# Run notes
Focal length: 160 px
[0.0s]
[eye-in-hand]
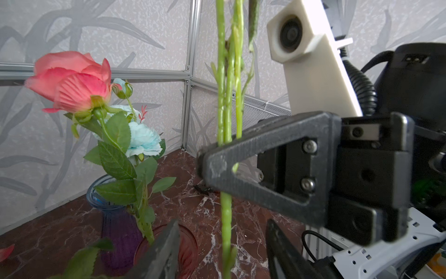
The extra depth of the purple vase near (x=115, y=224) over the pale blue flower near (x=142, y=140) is 12.2 cm.
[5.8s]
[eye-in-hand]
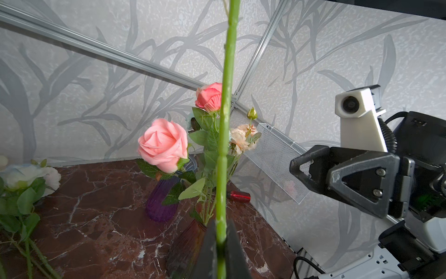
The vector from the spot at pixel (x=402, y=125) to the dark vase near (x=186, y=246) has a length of 47.2 cm.
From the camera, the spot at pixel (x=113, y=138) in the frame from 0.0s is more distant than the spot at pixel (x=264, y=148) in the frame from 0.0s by 11.0 cm.
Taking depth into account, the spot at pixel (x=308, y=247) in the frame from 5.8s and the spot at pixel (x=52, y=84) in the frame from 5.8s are 112.7 cm apart.
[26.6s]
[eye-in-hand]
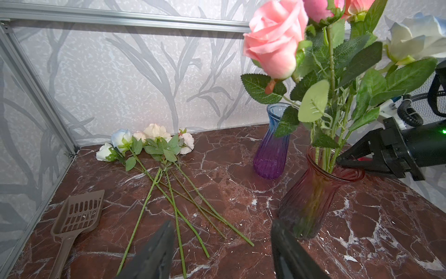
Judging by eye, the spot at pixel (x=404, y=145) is 22.4 cm from the camera.
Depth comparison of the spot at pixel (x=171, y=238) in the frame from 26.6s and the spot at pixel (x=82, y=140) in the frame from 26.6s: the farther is the spot at pixel (x=82, y=140) in the frame from 26.6s.
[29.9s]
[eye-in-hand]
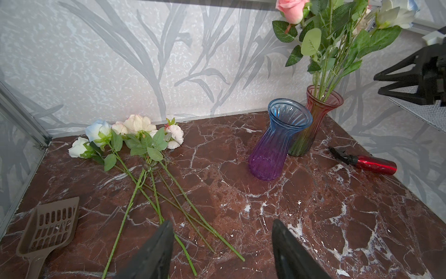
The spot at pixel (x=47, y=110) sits 49.1 cm from the camera.
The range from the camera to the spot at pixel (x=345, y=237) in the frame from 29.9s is 40.7 cm.
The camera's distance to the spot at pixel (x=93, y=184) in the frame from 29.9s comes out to 43.2 cm.
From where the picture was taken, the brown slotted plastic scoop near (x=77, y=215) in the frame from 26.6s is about 39.9 cm away.
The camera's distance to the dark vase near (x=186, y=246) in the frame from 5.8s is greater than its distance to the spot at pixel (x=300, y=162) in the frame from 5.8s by 18.6 cm.
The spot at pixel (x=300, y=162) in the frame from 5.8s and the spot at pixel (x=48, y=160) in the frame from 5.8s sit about 75.6 cm from each other.
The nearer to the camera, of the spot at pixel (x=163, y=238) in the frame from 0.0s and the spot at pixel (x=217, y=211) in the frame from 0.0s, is the spot at pixel (x=163, y=238) in the frame from 0.0s.
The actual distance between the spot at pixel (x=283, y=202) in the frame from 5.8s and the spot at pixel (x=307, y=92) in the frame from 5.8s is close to 52.9 cm.
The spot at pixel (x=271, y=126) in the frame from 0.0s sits 9.6 cm from the camera.
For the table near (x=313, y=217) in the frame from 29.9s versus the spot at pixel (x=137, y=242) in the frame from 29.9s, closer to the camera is the spot at pixel (x=137, y=242) in the frame from 29.9s.
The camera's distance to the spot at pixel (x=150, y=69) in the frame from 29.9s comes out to 50.8 cm.
